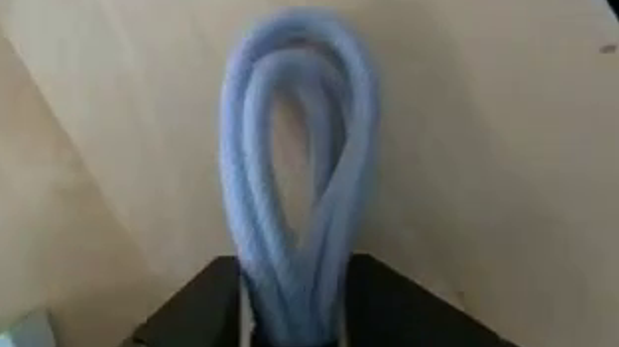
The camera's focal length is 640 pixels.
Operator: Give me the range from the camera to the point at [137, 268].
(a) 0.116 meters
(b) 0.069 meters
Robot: a
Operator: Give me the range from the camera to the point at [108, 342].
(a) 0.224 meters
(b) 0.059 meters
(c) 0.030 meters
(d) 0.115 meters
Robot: d
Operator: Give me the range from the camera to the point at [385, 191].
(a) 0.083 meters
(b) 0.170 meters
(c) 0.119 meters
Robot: c
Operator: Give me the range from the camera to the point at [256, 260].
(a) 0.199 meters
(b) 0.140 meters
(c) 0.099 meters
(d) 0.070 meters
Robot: c
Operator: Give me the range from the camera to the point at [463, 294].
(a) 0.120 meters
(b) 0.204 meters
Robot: a
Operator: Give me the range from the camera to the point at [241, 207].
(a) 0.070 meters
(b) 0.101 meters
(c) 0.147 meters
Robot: b
